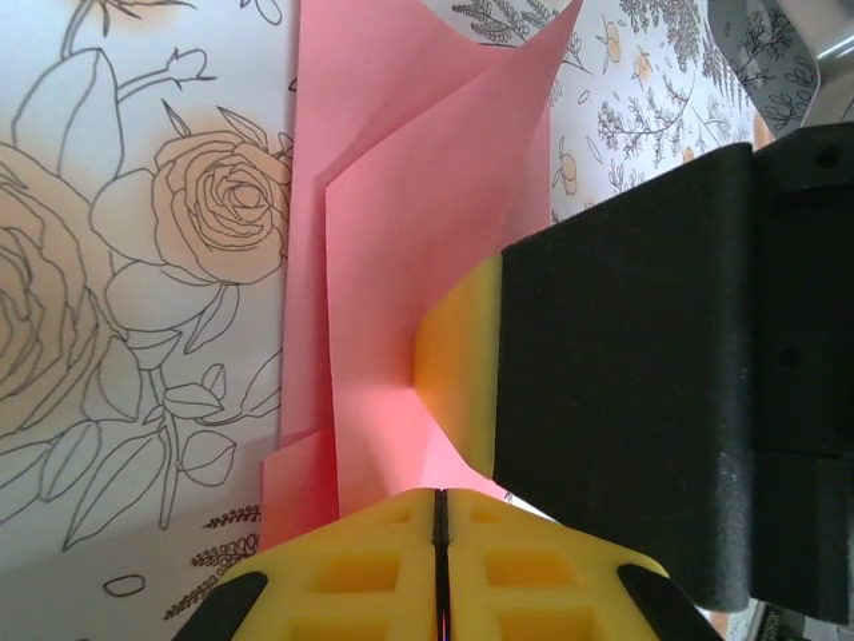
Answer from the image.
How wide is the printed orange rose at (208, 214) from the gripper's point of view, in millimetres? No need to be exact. 31
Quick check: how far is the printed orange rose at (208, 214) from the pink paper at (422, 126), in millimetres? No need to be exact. 57
